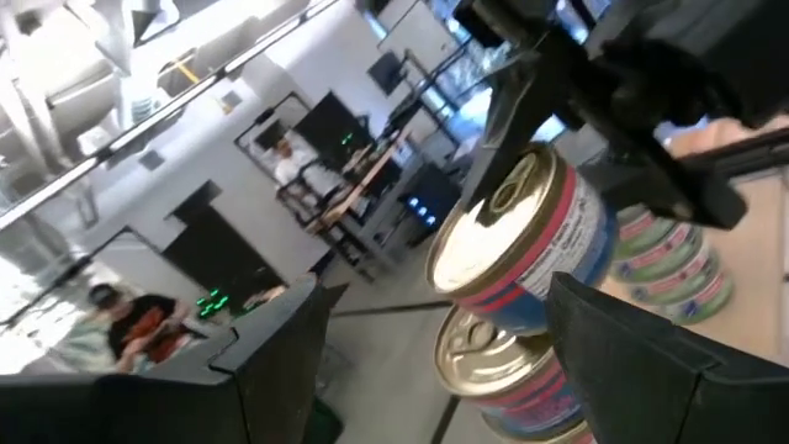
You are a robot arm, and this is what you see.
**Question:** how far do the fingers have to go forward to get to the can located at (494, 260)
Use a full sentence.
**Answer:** The forward distance from the fingertips along the approach axis to the can located at (494, 260) is 4.1 centimeters.

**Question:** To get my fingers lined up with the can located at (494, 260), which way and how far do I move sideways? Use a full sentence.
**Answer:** The left/right displacement of the can located at (494, 260) relative to the tool tip is 2.6 centimeters to the right.

